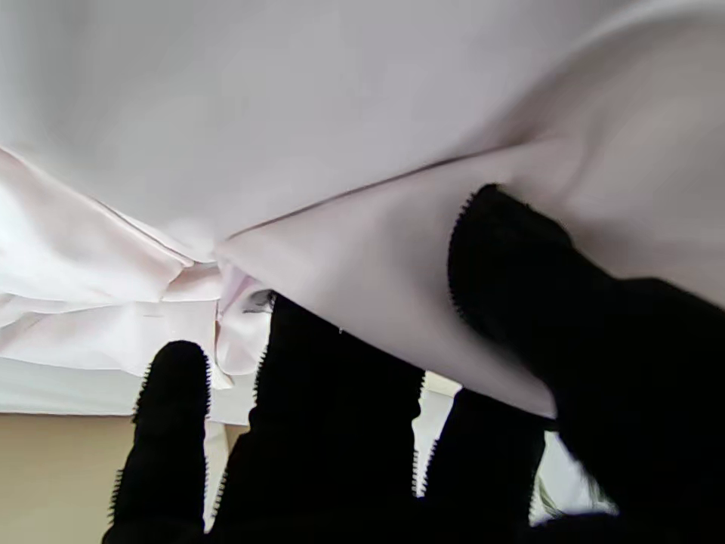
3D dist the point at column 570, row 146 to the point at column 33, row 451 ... 34.7 cm
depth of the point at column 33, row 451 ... 26.9 cm
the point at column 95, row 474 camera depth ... 28.6 cm
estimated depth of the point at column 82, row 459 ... 28.4 cm
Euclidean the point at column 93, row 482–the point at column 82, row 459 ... 1.8 cm
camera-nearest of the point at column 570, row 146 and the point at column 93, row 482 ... the point at column 570, row 146
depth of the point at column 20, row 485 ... 26.0 cm
